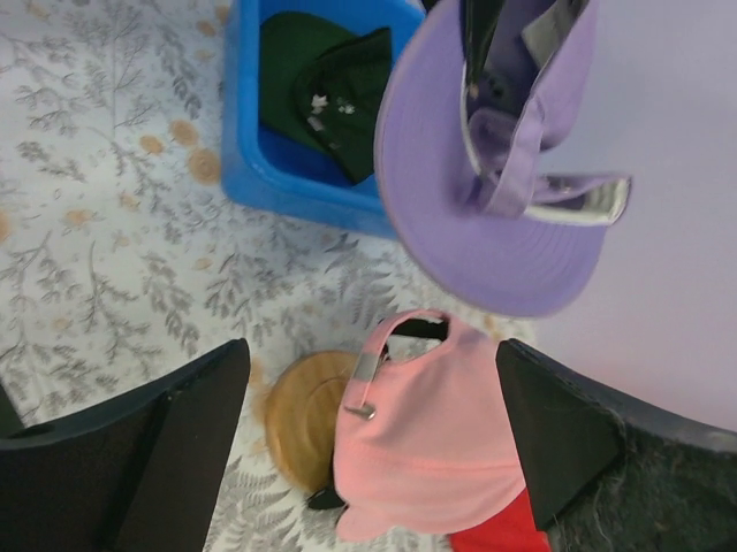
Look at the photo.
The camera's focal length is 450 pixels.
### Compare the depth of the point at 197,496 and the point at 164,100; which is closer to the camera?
point at 197,496

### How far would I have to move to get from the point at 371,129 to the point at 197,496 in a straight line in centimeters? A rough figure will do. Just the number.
58

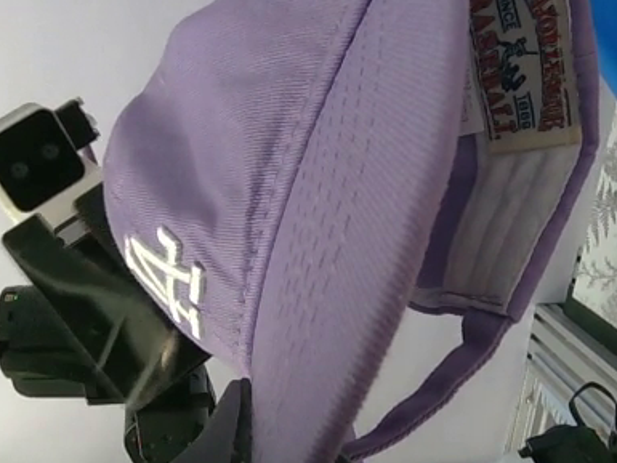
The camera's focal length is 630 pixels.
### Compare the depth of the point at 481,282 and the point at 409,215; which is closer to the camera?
point at 409,215

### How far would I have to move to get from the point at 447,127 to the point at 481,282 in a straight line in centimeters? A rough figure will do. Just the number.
9

